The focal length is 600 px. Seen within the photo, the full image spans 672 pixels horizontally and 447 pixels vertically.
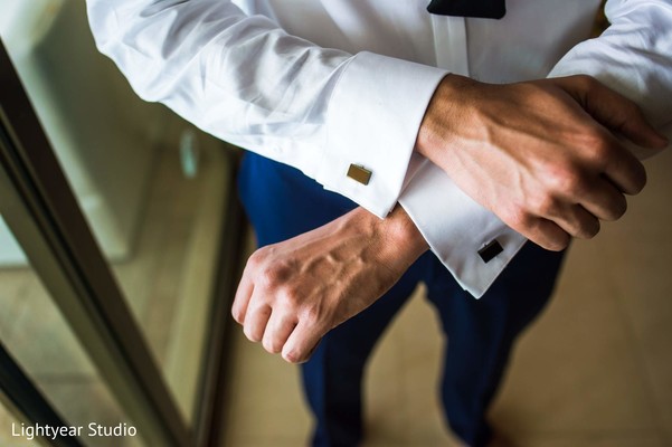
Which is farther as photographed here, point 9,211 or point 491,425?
point 491,425

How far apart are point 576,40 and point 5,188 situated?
23.2 inches

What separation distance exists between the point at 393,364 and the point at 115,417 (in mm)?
576

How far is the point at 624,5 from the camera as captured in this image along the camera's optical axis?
22.1 inches

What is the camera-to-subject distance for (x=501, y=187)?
1.57ft

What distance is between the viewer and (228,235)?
4.76 ft

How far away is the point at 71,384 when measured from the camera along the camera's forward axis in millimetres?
872

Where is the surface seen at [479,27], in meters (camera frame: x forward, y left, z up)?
(0.57, -0.14, 0.19)

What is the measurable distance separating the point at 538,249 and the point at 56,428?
633 mm

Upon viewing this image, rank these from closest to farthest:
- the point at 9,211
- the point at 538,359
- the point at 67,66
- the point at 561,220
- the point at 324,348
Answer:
the point at 561,220
the point at 9,211
the point at 324,348
the point at 67,66
the point at 538,359

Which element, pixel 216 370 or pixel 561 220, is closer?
pixel 561 220

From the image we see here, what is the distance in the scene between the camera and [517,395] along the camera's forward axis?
4.00ft

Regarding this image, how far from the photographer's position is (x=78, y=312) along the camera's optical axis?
737 millimetres

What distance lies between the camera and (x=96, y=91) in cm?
113

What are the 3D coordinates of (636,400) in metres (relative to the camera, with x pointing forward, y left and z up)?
(1.19, -0.60, -0.35)

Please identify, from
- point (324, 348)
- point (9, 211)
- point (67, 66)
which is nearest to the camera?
point (9, 211)

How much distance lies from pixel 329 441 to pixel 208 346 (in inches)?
13.7

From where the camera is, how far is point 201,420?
1.17m

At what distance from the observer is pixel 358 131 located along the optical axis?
502 millimetres

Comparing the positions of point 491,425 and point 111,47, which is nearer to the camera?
point 111,47

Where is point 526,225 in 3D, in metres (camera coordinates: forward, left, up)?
(0.49, -0.15, 0.00)

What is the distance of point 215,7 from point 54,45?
1.78 feet

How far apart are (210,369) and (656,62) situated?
101 centimetres
